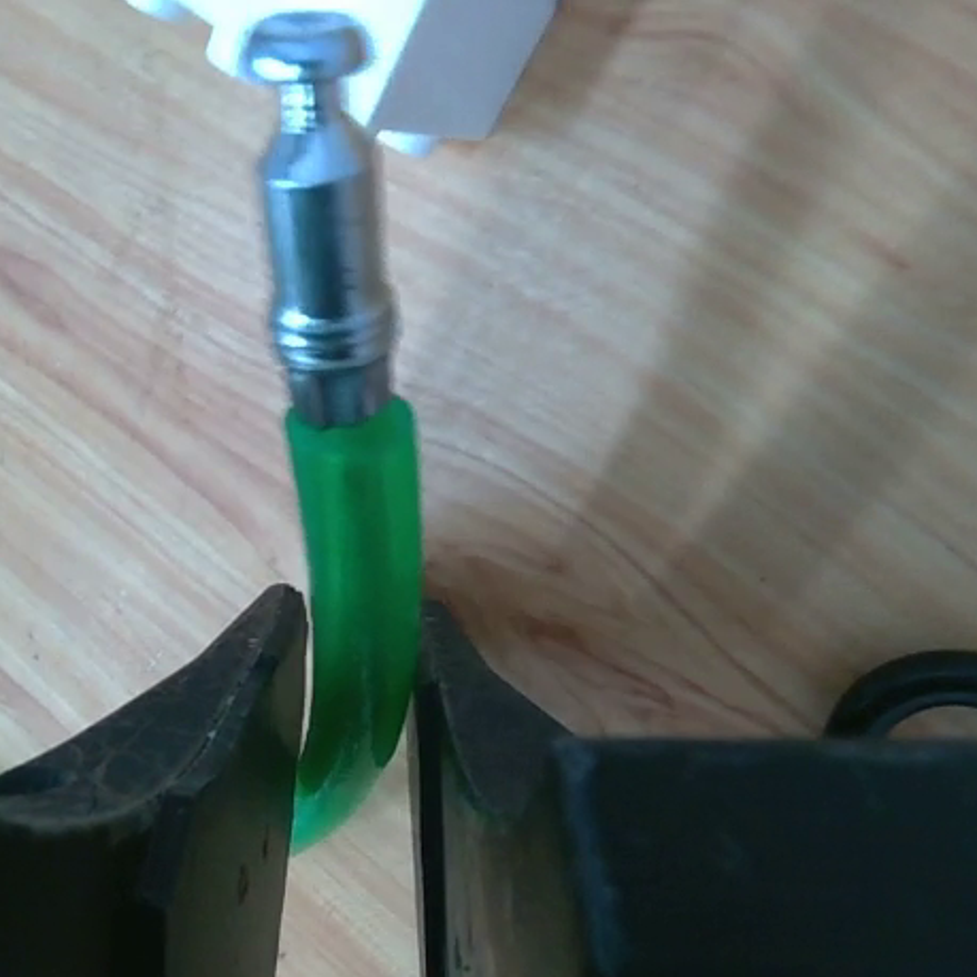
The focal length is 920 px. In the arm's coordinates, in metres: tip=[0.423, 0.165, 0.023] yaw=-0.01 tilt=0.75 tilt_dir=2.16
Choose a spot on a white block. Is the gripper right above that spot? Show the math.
White block: at (456, 56)
Where the gripper would land: (381, 589)
Offset right in the picture ≈ 0.023 m
Offset up in the picture ≈ 0.078 m
Picture right, in the arm's axes = (cos(yaw), sin(yaw)) = (cos(-0.01), sin(-0.01)) = (1.000, -0.010)
Picture up, in the arm's axes = (-sin(yaw), cos(yaw)) = (0.010, 1.000)
Move = offset right × picture right + offset up × picture up = 0.023 × (1.000, -0.010) + 0.078 × (0.010, 1.000) = (0.024, 0.078) m
New position = tip + move = (0.423, 0.165) + (0.024, 0.078) = (0.447, 0.243) m
Distance to move = √(0.024² + 0.078²) = 0.082 m
Lined up (within 0.02 m)? 0.082 ≥ 0.02, so no
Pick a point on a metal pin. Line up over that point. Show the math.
Metal pin: at (324, 228)
Where the gripper would land: (381, 589)
Offset right in the picture ≈ 0.019 m (as if seen from straight overhead; perspective puts the point's pixel left of the landing spot)
Offset up in the picture ≈ 0.058 m
Picture right, in the arm's axes = (cos(yaw), sin(yaw)) = (cos(-0.01), sin(-0.01)) = (1.000, -0.010)
Picture up, in the arm's axes = (-sin(yaw), cos(yaw)) = (0.010, 1.000)
Move = offset right × picture right + offset up × picture up = 0.019 × (1.000, -0.010) + 0.058 × (0.010, 1.000) = (0.020, 0.058) m
New position = tip + move = (0.423, 0.165) + (0.020, 0.058) = (0.443, 0.223) m
Distance to move = √(0.020² + 0.058²) = 0.061 m
Lined up before moving (within 0.02 m)? 0.061 ≥ 0.02, so no
